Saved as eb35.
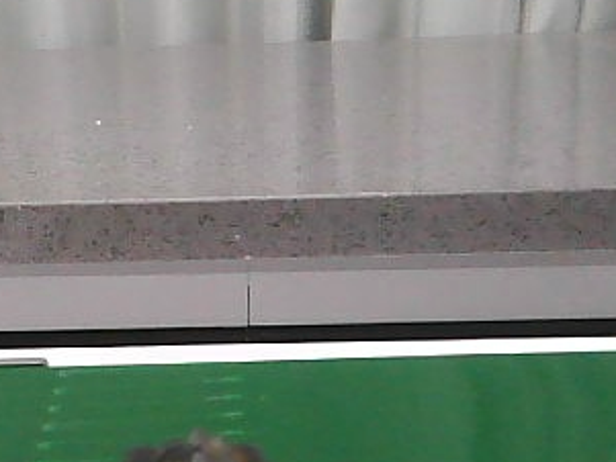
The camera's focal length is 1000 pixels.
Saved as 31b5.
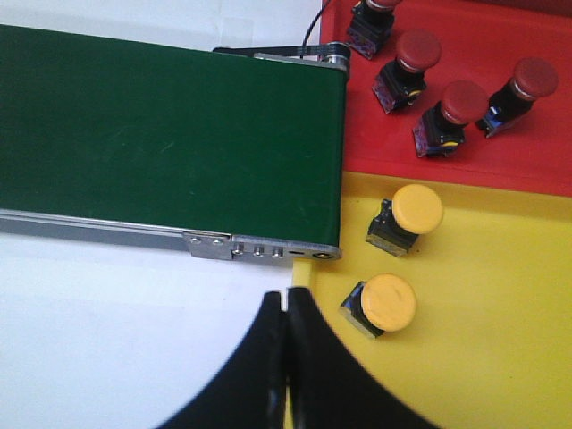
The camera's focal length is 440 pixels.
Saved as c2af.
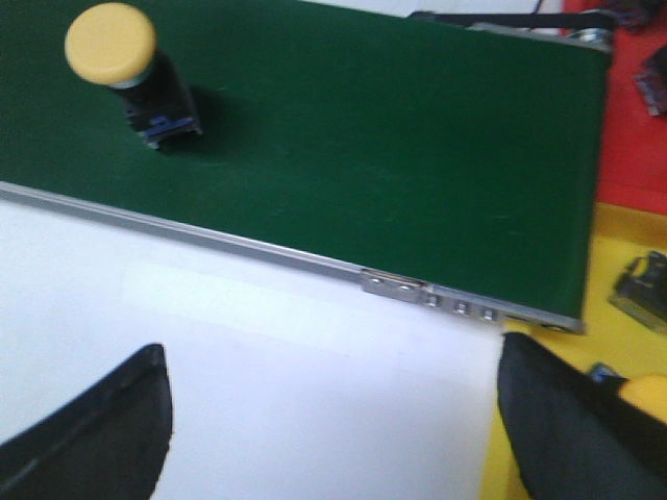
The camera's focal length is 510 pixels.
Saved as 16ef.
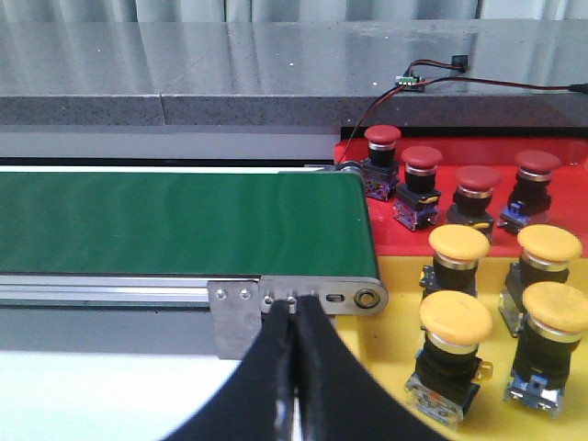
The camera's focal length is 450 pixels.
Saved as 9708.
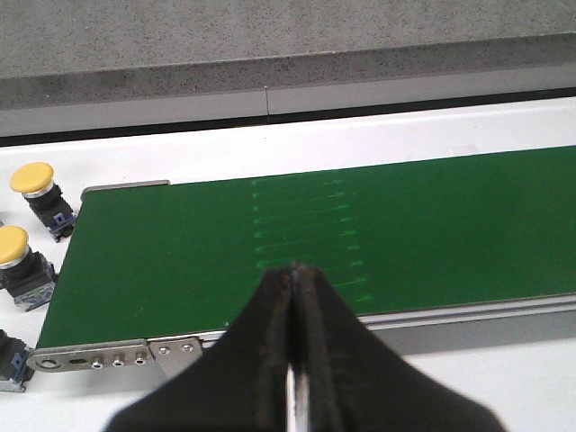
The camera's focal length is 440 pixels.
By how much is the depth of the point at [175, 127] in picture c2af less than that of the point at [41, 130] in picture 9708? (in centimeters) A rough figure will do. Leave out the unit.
29
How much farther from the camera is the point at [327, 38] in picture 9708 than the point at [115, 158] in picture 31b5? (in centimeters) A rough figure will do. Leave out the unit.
21
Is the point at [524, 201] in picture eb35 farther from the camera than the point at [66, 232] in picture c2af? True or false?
true
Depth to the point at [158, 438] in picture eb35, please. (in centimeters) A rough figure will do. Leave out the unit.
38
